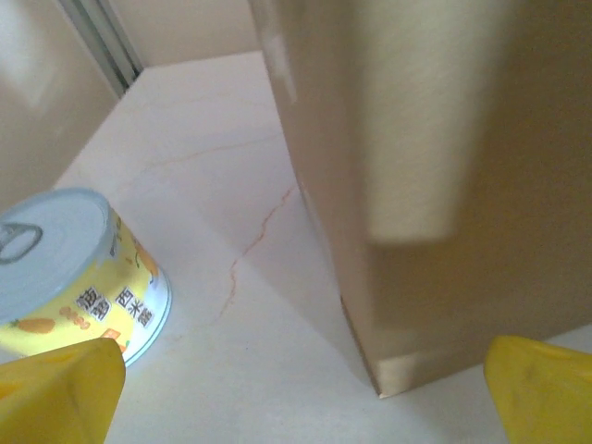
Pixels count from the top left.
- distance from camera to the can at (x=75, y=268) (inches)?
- The can at (x=75, y=268) sits about 5.6 inches away.
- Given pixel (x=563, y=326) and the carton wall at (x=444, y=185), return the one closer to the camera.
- Looks like the carton wall at (x=444, y=185).
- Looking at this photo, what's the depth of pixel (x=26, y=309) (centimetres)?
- Roughly 13.3 centimetres.
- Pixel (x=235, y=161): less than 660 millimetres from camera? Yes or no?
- Yes.
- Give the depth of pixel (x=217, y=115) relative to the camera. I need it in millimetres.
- The depth is 323 millimetres.
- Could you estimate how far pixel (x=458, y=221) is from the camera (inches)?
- The camera is 2.7 inches from pixel (x=458, y=221).
